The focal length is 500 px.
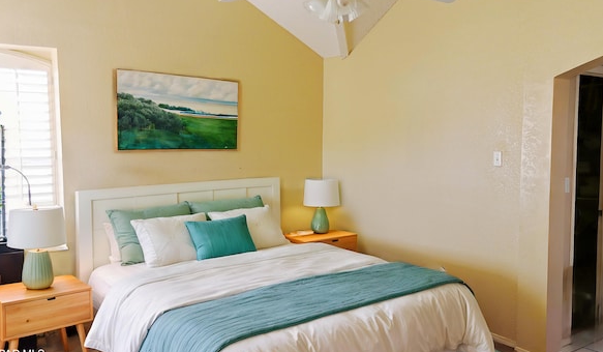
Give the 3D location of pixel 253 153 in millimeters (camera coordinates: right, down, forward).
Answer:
(-452, -212, 4793)

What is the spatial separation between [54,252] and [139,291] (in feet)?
3.86

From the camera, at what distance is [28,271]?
316cm

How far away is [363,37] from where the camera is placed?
476 cm

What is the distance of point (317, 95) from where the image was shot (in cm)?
522

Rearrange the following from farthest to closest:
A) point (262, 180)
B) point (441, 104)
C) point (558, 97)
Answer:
point (262, 180)
point (441, 104)
point (558, 97)

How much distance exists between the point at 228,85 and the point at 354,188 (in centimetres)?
158

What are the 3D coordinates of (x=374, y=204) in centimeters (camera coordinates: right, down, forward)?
(70, 27, 478)

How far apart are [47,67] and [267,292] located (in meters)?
2.46

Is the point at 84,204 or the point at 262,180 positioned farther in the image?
the point at 262,180

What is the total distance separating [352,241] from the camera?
4.92 metres

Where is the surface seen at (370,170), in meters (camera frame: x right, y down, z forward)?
(0.66, -0.05, 4.78)

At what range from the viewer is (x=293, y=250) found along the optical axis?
3.95 metres

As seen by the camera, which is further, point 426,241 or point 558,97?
point 426,241

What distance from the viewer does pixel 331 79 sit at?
204 inches

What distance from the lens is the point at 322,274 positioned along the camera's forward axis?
3.27m

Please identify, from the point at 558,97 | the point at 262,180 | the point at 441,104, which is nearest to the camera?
the point at 558,97

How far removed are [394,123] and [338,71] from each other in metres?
0.94

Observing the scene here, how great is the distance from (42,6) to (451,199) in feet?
11.1

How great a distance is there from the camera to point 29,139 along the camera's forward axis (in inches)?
149

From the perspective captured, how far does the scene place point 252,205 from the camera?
4.52m

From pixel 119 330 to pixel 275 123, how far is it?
2.59 m
